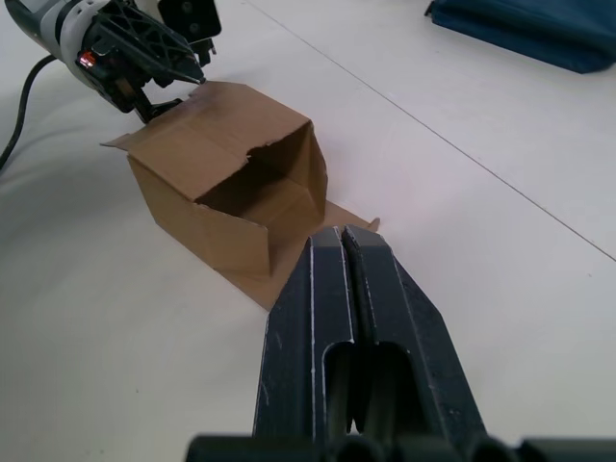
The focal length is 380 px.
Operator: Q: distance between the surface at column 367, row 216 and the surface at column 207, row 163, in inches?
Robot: 4.9
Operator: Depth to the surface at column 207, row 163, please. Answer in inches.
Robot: 8.9
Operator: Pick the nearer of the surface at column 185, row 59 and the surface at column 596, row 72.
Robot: surface at column 185, row 59
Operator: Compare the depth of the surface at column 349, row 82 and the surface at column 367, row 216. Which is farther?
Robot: surface at column 349, row 82
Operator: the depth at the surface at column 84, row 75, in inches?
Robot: 9.7
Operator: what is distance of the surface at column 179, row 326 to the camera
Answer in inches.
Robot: 8.9
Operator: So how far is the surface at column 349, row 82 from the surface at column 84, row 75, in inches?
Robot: 10.6
